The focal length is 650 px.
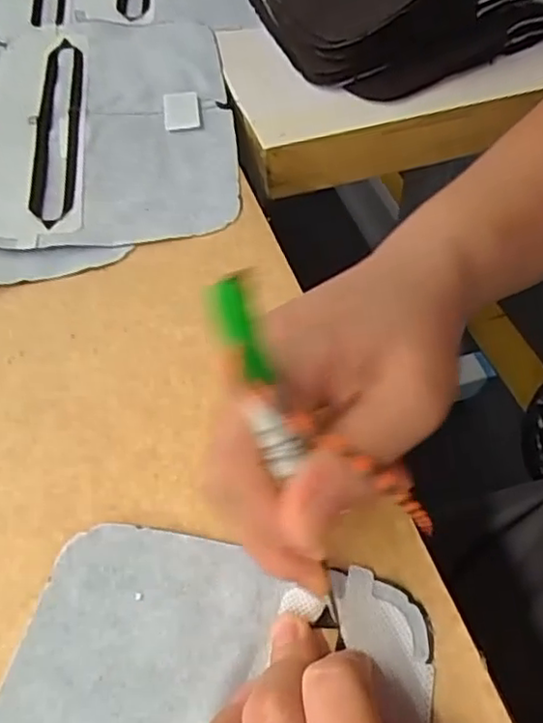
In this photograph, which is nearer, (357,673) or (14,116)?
(357,673)

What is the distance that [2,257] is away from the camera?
12.15 inches

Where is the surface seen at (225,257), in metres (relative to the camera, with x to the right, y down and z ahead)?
(-0.021, -0.048, 0.305)

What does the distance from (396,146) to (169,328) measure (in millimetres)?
188

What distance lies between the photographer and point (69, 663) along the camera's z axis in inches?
7.98

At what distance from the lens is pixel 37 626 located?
210 millimetres

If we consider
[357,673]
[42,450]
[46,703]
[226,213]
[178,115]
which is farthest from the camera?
[178,115]

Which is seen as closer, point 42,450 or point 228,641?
point 228,641

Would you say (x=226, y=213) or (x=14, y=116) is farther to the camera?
(x=14, y=116)

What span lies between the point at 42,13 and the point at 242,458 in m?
0.40

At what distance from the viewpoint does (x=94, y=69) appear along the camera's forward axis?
1.280ft

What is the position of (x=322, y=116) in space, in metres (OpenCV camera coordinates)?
(0.029, -0.137, 0.370)

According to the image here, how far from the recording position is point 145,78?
0.39 metres

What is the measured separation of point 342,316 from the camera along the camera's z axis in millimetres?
190

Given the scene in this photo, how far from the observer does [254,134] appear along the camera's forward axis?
0.37 meters

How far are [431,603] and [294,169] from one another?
253 mm

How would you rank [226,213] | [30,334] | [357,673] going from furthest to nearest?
[226,213]
[30,334]
[357,673]

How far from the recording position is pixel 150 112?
1.229 feet

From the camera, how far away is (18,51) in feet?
1.34

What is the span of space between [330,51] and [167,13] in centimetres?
12.4

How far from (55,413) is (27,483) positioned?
31 millimetres

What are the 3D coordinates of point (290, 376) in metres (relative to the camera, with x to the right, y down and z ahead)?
(0.005, 0.004, 0.172)

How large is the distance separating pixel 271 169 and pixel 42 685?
0.909ft
